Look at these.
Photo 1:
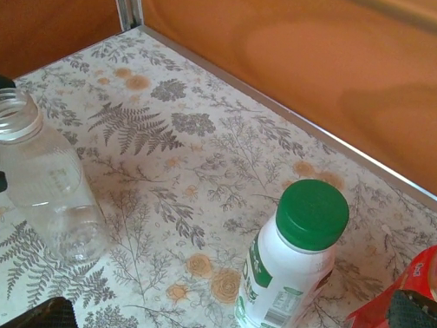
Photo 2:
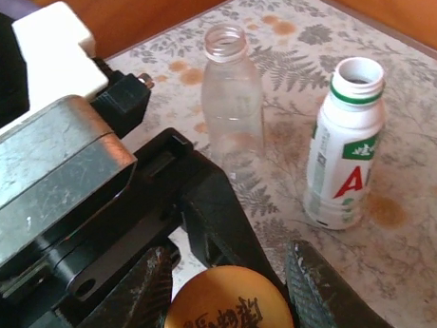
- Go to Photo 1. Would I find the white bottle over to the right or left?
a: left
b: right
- b
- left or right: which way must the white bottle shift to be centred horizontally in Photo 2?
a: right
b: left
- b
